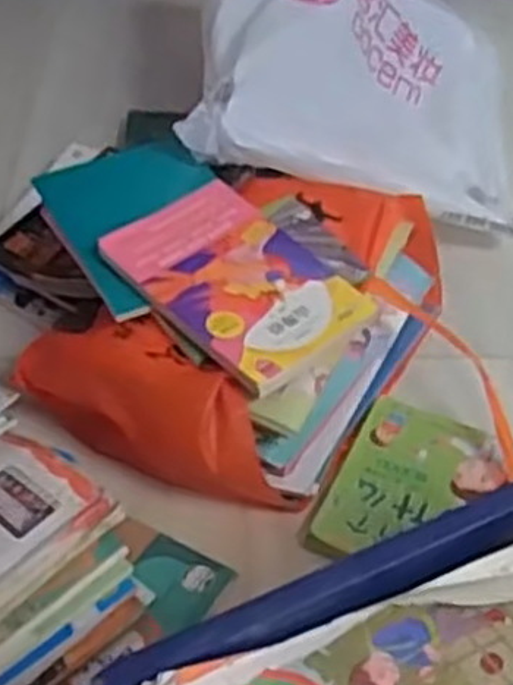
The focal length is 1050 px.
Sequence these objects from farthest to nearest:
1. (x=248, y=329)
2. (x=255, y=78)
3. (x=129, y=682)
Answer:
(x=255, y=78), (x=248, y=329), (x=129, y=682)

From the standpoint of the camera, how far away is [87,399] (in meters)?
0.96

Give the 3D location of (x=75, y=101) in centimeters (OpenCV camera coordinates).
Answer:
(-23.5, -31.3, 142.8)

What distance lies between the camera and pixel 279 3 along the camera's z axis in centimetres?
118.9

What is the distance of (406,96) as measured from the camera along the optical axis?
4.303 feet

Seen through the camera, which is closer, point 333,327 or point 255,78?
point 333,327

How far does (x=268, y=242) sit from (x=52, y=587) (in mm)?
371

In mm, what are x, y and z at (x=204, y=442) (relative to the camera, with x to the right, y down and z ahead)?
(-44, 86, 901)

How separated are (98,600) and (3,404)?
10.37 inches

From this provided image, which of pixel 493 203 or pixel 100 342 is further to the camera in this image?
pixel 493 203

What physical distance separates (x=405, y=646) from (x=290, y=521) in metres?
0.42

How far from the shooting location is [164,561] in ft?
3.07

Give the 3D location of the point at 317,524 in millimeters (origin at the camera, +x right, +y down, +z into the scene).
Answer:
(55, 165, 943)

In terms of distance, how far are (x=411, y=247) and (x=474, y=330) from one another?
0.410 ft

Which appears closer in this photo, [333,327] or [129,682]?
[129,682]

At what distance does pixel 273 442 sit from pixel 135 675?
1.375 ft

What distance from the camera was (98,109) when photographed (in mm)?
1438

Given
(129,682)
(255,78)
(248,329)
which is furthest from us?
(255,78)

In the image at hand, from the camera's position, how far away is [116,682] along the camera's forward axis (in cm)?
53.7

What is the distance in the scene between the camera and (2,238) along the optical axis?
120.5 cm

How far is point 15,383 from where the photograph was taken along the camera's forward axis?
1050 millimetres

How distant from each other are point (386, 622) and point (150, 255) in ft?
1.64

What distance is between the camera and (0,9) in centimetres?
157.8
